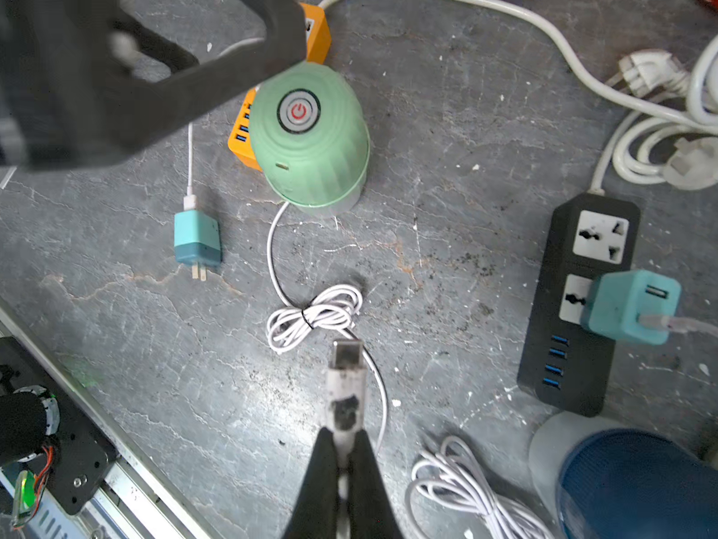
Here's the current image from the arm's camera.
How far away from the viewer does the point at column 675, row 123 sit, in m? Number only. 0.255
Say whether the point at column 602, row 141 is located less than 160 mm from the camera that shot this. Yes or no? no
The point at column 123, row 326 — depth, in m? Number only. 0.316
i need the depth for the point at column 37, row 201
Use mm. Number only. 350
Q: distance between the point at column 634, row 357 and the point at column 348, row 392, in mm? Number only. 296
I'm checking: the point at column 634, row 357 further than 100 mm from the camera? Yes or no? yes
